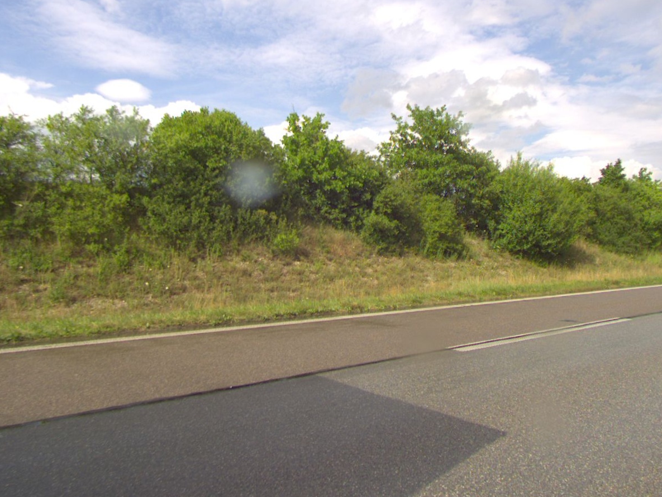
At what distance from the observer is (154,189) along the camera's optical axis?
60.2 ft

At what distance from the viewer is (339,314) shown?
11789mm

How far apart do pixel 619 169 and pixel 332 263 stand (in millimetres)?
32549

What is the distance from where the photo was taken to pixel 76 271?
48.4ft

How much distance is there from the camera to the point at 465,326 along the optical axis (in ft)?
33.8

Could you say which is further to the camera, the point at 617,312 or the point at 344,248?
the point at 344,248

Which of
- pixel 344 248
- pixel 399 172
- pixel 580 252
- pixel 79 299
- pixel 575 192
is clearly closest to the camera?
pixel 79 299

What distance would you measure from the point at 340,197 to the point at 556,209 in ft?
45.7

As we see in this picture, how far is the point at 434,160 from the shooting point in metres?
28.9

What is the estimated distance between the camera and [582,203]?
108 ft

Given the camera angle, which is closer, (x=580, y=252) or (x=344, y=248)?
(x=344, y=248)

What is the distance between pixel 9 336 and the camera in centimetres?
805

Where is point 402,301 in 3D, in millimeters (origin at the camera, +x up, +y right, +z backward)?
(-1257, 1744, -13778)

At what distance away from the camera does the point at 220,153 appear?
19.5 m

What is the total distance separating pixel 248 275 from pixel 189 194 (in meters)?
3.41

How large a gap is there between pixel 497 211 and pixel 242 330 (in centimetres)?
2363

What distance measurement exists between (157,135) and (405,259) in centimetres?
1129

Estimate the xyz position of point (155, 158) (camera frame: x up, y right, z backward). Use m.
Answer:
(2.80, -5.70, -17.75)

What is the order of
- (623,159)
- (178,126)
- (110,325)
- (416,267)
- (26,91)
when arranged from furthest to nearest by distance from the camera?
(623,159) → (416,267) → (178,126) → (110,325) → (26,91)

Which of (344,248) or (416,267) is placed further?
(416,267)

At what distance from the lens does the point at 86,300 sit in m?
13.9

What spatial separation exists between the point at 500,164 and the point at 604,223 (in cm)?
1145

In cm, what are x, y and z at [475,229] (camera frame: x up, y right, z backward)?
(100, 777, -3026)
